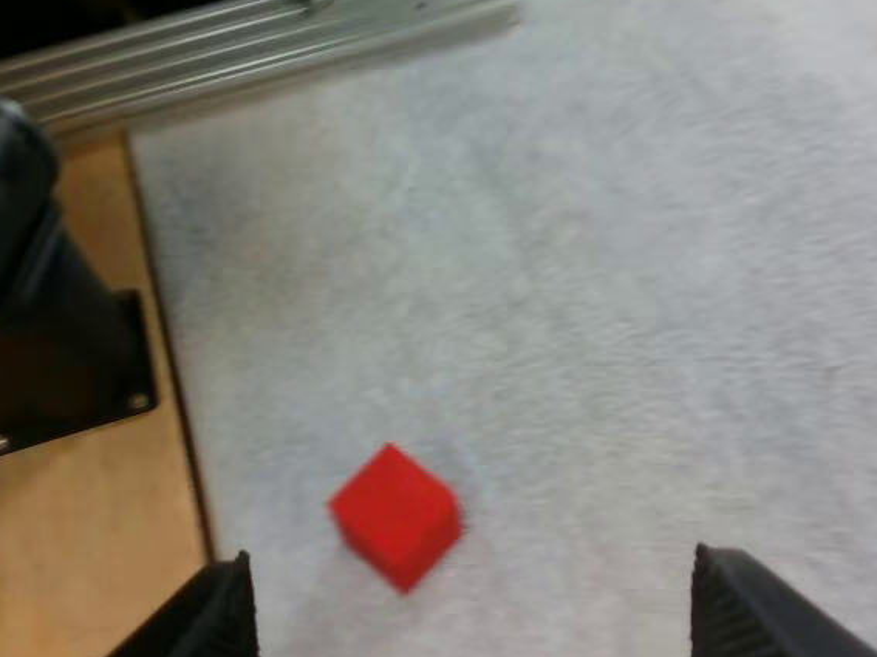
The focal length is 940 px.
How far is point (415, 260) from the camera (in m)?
0.501
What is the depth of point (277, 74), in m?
0.580
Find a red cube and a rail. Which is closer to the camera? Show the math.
Red cube: at (396, 517), depth ≈ 37.9 cm
Rail: at (252, 31), depth ≈ 59.6 cm
Comparison: 37.9 < 59.6
Answer: red cube
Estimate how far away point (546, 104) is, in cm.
55.7
